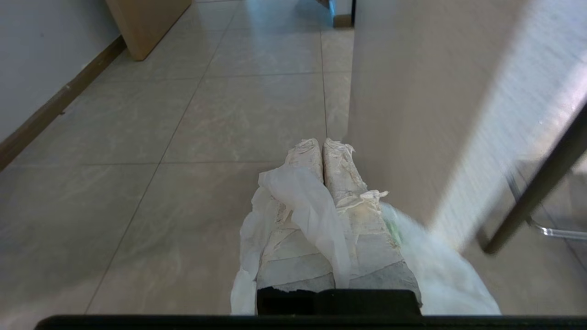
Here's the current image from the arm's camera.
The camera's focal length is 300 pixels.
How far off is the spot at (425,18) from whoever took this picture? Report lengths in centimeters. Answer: 25.9 centimeters.
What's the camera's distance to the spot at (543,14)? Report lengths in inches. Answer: 5.3 inches.
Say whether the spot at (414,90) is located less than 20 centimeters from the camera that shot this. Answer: No.
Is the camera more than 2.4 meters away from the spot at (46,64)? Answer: No.
